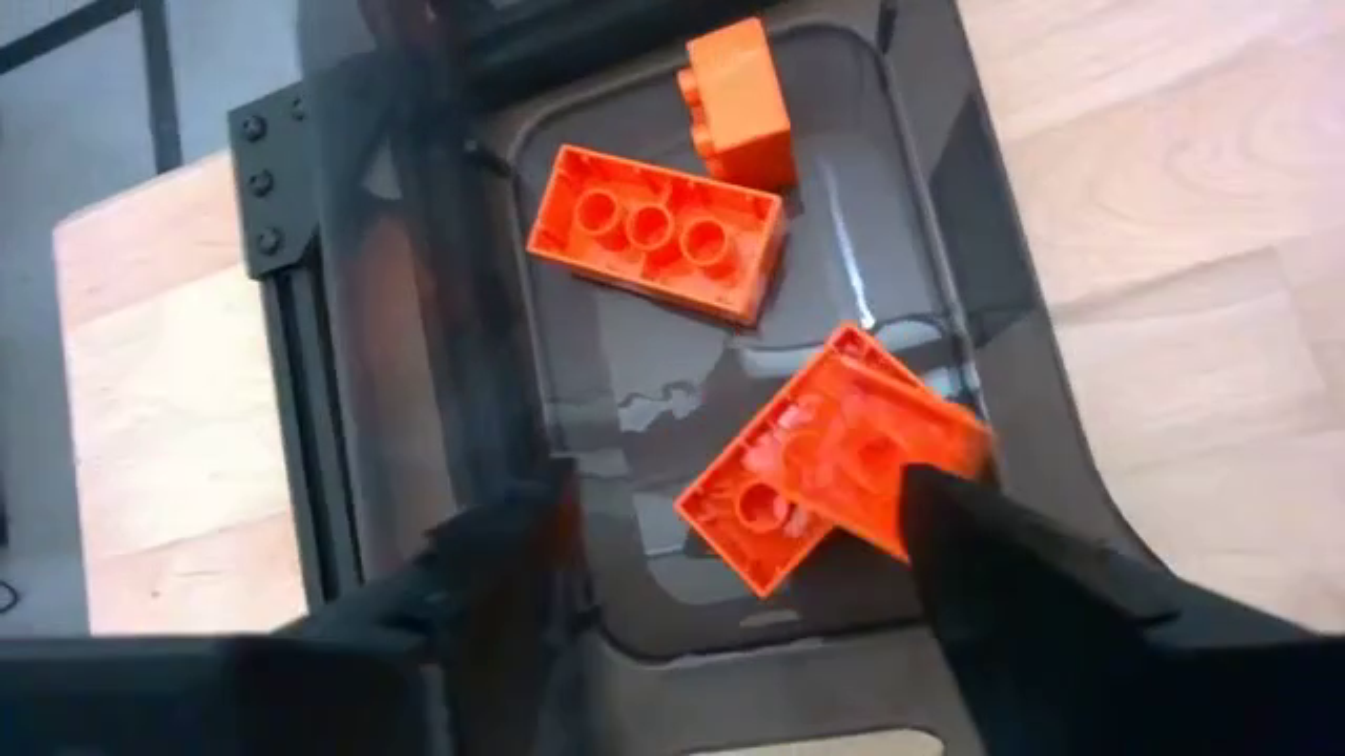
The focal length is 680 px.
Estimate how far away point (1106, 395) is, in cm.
17.7
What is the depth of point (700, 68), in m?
0.176
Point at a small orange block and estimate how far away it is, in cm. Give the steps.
Location: (656, 229)
Edges: (640, 290), (676, 174)
Size in pixels = √((676 − 640)² + (290 − 174)²) = 121 px
True size ≈ 3.3 cm
Depth = focal length × true size ÷ size in pixels = 680 × 3.3 ÷ 121 = 18.5 cm
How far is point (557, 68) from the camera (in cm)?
21.2
